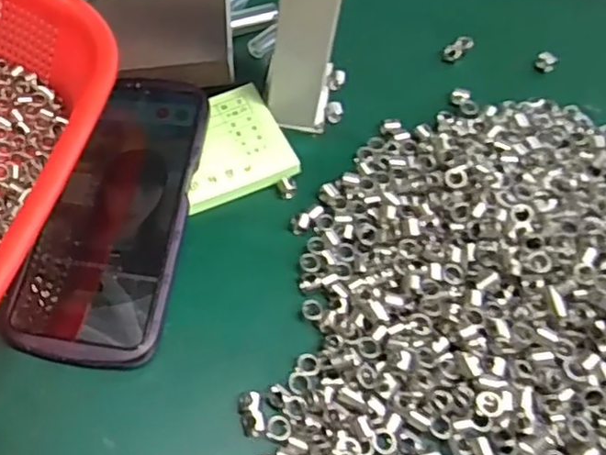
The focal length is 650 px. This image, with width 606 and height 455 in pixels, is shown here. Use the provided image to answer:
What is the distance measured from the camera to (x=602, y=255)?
1.148 ft

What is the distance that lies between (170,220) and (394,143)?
0.143m

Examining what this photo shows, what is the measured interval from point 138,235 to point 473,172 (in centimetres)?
18.1

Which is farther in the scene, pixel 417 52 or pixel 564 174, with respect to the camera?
pixel 417 52

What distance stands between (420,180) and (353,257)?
0.197ft

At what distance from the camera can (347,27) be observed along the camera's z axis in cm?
45.6

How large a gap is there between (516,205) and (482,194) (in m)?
0.017

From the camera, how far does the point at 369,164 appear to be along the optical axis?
15.09 inches

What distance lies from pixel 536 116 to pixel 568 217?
0.082 meters

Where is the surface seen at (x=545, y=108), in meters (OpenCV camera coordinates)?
(0.141, -0.073, 0.414)

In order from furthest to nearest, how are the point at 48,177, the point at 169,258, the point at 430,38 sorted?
the point at 430,38
the point at 169,258
the point at 48,177

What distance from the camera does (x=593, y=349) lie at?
1.090 ft

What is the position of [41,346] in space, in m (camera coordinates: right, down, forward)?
(-0.125, 0.057, 0.297)

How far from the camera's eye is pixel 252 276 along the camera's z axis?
1.140 feet

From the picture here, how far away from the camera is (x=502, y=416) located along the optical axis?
31.3 centimetres

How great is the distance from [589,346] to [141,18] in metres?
0.300

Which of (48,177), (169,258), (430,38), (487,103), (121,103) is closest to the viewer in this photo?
(48,177)

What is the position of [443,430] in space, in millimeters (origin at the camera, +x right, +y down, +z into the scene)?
(59, 88, 311)

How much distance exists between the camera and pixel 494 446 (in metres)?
0.307

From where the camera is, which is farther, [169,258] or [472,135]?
[472,135]

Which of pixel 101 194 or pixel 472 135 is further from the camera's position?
pixel 472 135

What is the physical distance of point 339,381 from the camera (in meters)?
0.310

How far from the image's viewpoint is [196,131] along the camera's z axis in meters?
0.357
